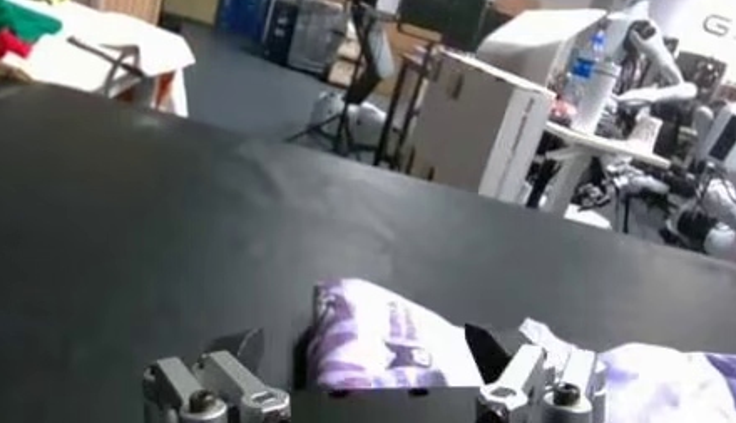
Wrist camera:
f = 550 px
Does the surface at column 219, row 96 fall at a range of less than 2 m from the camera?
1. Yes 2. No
2.

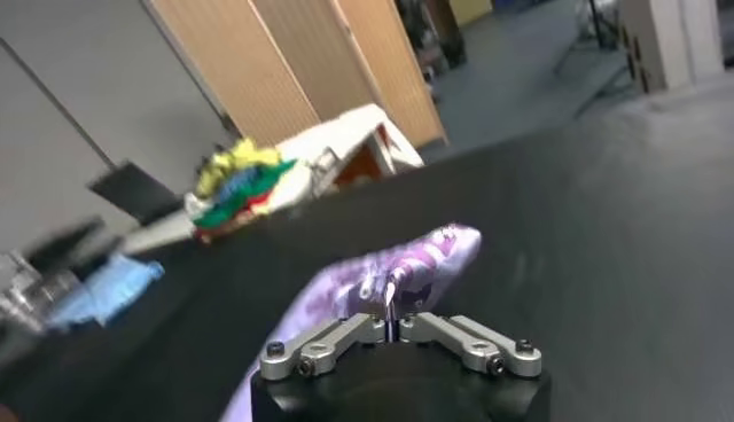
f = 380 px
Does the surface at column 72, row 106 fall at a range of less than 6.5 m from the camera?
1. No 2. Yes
2.

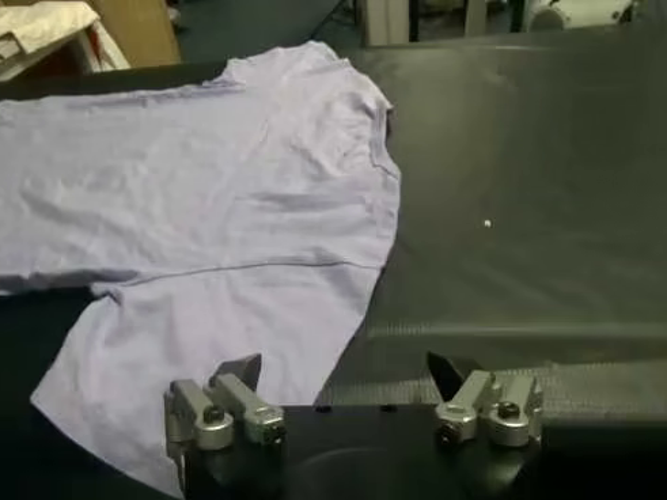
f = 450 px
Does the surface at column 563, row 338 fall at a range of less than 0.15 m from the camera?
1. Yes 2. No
2.

